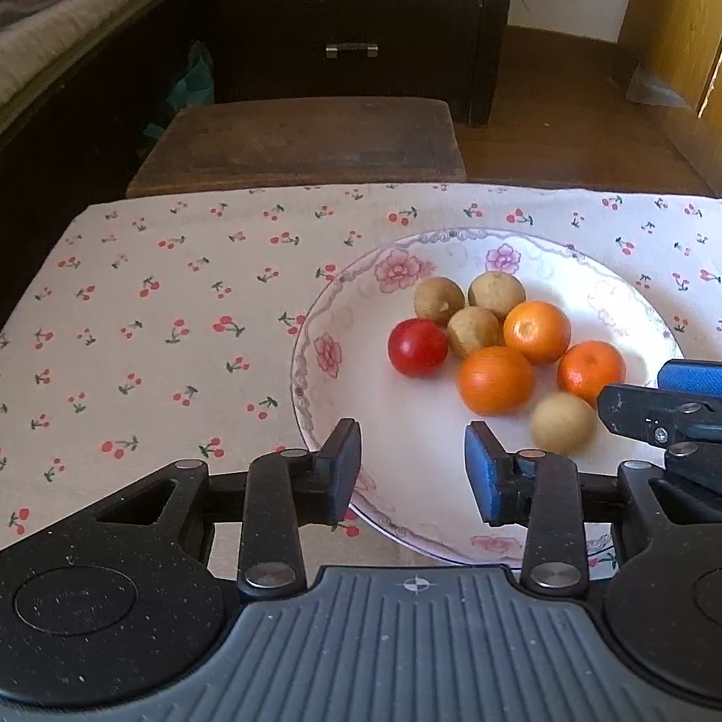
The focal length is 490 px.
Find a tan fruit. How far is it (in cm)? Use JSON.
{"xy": [563, 424], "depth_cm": 19.6}
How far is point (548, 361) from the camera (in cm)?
22.2
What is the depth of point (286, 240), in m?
0.303
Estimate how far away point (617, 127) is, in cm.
100.8
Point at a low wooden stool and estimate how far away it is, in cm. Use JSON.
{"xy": [295, 142], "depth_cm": 38.1}
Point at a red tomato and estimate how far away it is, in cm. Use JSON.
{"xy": [418, 347], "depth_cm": 21.8}
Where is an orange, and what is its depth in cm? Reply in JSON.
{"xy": [495, 380], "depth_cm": 20.6}
